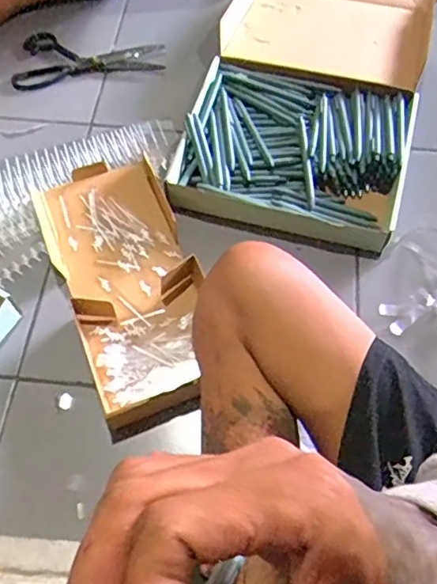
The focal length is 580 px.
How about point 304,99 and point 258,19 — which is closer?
point 304,99

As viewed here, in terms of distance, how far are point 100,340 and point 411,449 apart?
378 mm

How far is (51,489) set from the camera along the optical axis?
643 mm

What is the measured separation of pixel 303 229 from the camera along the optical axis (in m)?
0.747

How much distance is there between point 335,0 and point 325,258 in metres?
0.466

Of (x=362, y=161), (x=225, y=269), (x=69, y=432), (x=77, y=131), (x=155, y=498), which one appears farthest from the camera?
(x=77, y=131)

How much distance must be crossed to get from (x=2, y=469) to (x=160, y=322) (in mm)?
240

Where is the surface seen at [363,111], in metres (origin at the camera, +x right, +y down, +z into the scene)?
(0.202, -0.250, 0.802)

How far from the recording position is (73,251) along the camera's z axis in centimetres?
76.1

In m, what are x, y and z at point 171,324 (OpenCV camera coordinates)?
(-0.057, 0.040, 0.721)

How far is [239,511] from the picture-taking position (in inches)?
6.68

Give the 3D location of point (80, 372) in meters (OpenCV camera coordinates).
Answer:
(-0.160, 0.094, 0.688)

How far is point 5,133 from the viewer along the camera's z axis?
84.6cm

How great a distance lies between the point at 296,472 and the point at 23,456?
550mm

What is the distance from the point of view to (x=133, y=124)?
2.826ft

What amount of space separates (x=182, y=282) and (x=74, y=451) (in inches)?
9.15

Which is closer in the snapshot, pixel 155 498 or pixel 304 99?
pixel 155 498

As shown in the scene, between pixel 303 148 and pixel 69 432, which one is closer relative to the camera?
pixel 69 432

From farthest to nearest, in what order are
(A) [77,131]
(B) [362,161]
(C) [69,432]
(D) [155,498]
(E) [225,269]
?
(A) [77,131]
(B) [362,161]
(C) [69,432]
(E) [225,269]
(D) [155,498]

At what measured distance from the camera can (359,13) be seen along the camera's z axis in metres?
0.909

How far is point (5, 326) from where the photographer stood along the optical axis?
69.7 cm

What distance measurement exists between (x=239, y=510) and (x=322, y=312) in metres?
0.387

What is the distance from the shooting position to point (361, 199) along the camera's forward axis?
0.779 m
